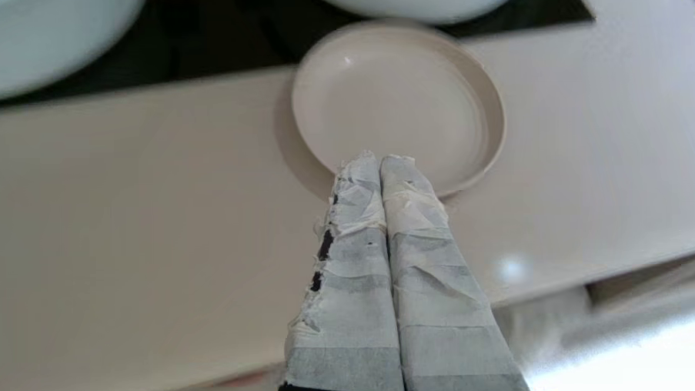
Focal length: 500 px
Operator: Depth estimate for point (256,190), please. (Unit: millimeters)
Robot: Looks like 432 mm.
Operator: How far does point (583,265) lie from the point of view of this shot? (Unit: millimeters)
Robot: Somewhere near 444 mm.
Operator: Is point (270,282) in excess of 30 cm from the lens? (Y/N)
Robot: Y
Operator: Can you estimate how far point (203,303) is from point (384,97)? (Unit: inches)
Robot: ~10.2 in
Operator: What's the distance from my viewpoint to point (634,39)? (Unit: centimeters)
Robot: Estimated at 58.3 cm.
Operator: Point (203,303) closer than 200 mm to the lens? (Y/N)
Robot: N
